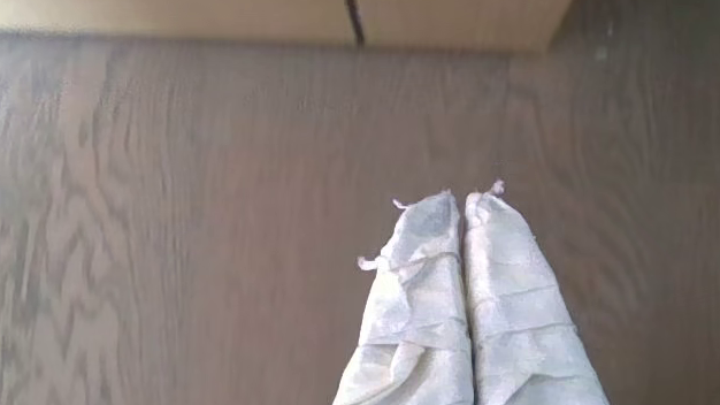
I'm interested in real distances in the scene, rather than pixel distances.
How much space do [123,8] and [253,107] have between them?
12.8cm

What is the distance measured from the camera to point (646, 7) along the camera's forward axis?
639 millimetres

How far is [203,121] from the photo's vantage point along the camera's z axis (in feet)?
2.15

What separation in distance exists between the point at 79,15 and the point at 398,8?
25.7 centimetres

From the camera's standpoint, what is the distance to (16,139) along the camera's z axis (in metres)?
0.66

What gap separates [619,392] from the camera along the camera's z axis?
23.59 inches

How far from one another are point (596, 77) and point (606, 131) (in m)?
0.05

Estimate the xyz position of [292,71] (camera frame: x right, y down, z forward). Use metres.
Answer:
(-0.056, -0.111, 0.655)

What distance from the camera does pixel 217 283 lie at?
0.63 metres

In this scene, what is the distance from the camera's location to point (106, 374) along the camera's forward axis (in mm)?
629

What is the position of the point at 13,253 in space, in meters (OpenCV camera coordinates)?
(-0.296, 0.044, 0.647)

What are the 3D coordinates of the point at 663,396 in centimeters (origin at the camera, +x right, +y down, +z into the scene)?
(25.0, 15.9, 59.4)

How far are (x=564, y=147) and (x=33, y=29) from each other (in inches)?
18.19

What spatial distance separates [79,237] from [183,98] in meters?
0.15

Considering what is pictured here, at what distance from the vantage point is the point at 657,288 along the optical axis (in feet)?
1.99

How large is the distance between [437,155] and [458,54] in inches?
3.51

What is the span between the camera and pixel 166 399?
62.3cm

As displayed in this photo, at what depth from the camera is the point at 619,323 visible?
606mm
